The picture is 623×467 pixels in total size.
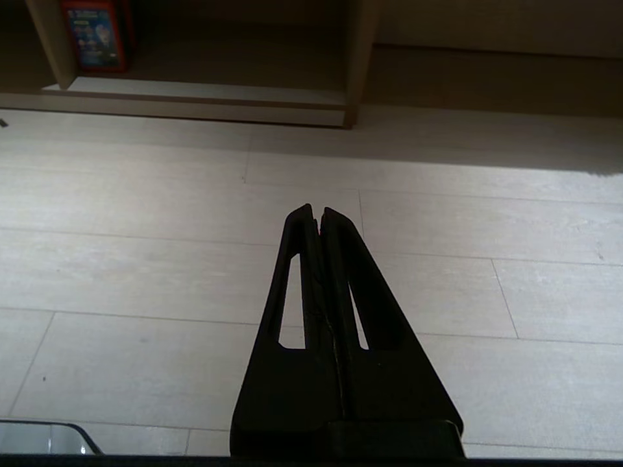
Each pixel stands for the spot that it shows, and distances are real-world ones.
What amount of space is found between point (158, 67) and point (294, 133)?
1.513ft

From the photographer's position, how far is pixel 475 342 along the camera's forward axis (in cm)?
82.2

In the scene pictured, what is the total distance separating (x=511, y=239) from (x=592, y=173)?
39.4 centimetres

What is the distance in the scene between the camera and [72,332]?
0.749m

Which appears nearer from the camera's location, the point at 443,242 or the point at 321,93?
the point at 443,242

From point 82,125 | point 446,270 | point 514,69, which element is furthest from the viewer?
point 514,69

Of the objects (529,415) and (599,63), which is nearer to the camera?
(529,415)

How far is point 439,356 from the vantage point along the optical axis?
2.609ft

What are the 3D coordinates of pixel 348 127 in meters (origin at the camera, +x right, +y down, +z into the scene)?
(0.106, -0.308, 1.227)

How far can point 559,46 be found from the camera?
157.3cm

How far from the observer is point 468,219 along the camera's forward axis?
103.6 cm

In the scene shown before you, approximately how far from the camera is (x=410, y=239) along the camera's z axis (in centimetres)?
97.8

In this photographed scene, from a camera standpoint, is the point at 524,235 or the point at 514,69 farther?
the point at 514,69

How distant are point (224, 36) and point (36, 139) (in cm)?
67.3

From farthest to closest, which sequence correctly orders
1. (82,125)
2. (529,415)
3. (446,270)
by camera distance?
(82,125) → (446,270) → (529,415)

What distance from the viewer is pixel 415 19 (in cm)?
149.6

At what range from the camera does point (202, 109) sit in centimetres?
116.9

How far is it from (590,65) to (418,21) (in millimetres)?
660

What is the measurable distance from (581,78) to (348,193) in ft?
3.480

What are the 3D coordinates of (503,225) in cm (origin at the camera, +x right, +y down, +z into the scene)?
(45.9, -2.0, 103.3)

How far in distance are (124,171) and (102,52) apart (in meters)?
0.385

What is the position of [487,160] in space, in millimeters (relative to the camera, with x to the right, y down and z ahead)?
(481, -202, 1187)

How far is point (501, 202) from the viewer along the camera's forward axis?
1083 mm
